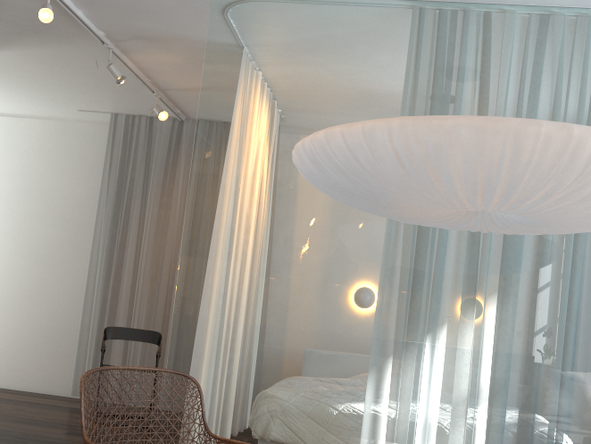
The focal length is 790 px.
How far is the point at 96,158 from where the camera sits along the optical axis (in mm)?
7960

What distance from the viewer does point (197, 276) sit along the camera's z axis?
429cm

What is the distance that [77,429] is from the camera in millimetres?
5873

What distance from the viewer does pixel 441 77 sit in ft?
14.0

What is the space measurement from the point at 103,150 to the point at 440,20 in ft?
15.0

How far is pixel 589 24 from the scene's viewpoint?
13.8 feet

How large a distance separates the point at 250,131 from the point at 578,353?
2071 millimetres

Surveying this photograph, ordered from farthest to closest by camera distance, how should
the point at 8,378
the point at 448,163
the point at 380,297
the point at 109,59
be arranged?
the point at 8,378 → the point at 109,59 → the point at 380,297 → the point at 448,163

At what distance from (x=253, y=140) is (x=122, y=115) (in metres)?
3.63

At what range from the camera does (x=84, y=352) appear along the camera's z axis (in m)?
7.39

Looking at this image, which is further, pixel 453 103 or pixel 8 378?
pixel 8 378

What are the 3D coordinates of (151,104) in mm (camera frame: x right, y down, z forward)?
(-1306, -1065, 7159)

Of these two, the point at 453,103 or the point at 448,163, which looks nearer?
the point at 448,163

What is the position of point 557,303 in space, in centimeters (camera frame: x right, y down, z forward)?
(133, 41, 403)

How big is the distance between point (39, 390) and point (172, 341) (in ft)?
13.3

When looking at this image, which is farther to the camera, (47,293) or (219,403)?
(47,293)

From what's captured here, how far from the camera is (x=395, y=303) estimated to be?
163 inches

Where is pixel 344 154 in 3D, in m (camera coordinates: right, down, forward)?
(0.16, -0.22, 2.62)

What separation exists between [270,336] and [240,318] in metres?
0.19

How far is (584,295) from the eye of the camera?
4.02 meters

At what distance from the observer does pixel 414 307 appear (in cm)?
412

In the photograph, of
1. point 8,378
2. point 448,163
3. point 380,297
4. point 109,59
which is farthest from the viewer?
point 8,378

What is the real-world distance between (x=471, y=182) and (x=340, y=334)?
1.83 m
